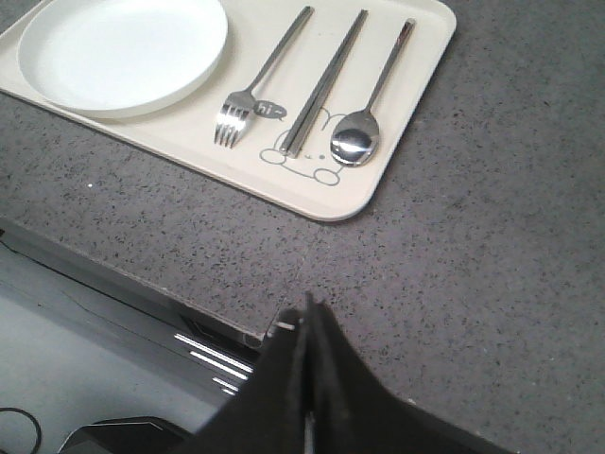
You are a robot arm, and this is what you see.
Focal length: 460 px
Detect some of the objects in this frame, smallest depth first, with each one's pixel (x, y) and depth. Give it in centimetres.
1. beige tray: [312, 185]; 35.5 cm
2. silver spoon: [354, 139]; 36.5 cm
3. metal chopsticks: [295, 139]; 37.6 cm
4. silver fork: [232, 120]; 38.1 cm
5. white plate: [97, 59]; 43.1 cm

